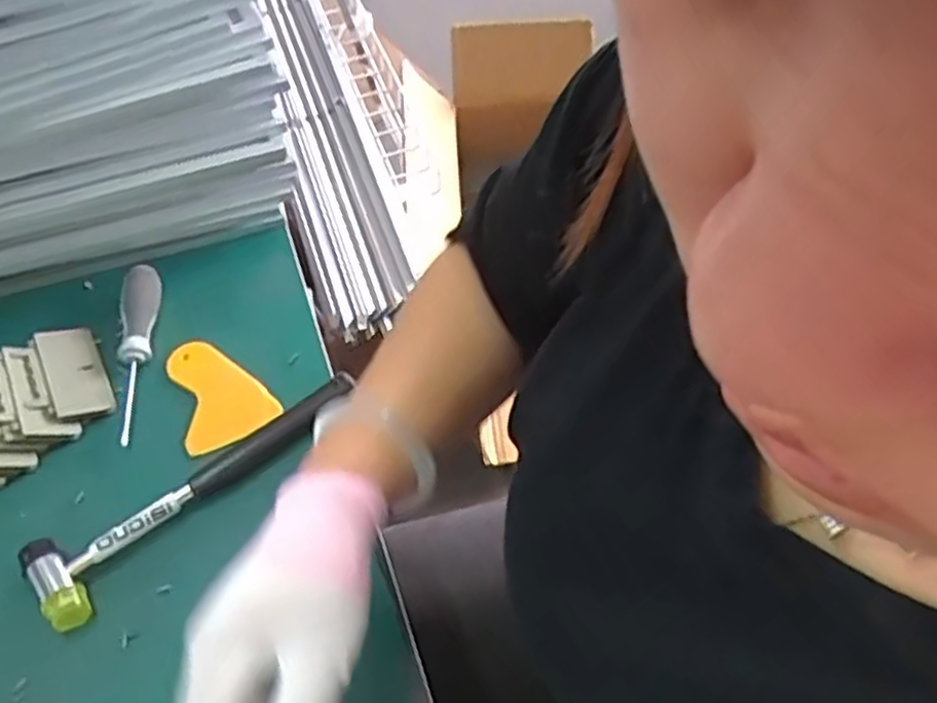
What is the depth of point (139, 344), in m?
0.601
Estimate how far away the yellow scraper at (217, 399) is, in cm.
60.4
